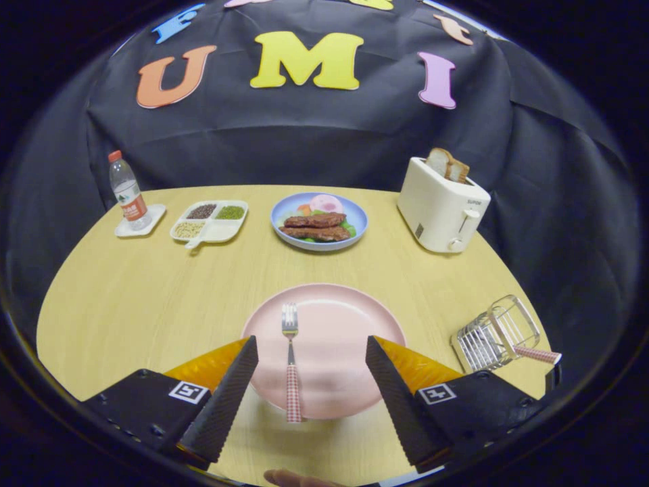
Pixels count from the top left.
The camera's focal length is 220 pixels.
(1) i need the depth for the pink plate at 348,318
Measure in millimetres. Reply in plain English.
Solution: 286 mm from the camera.
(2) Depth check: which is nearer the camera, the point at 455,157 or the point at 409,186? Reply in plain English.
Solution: Going with the point at 409,186.
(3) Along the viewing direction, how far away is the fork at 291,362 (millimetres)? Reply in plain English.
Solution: It's about 219 mm away.
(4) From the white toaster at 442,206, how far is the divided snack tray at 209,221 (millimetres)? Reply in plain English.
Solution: The distance is about 462 mm.
